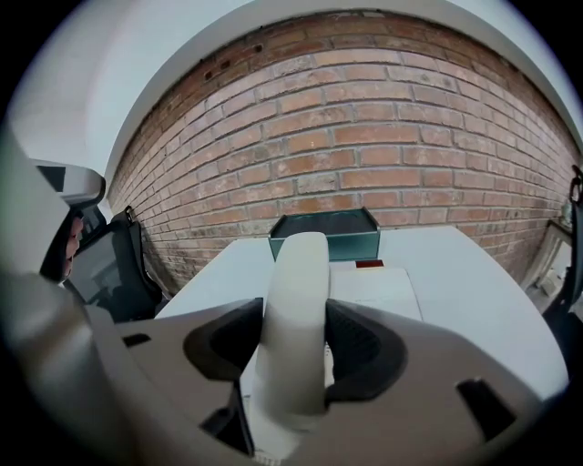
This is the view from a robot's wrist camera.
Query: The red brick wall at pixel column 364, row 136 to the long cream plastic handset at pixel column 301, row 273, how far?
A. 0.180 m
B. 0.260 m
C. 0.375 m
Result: C
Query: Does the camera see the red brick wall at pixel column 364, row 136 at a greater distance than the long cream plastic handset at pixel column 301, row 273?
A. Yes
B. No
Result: A
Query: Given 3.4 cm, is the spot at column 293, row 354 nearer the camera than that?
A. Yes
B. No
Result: B
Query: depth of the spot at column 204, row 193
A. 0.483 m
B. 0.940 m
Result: A
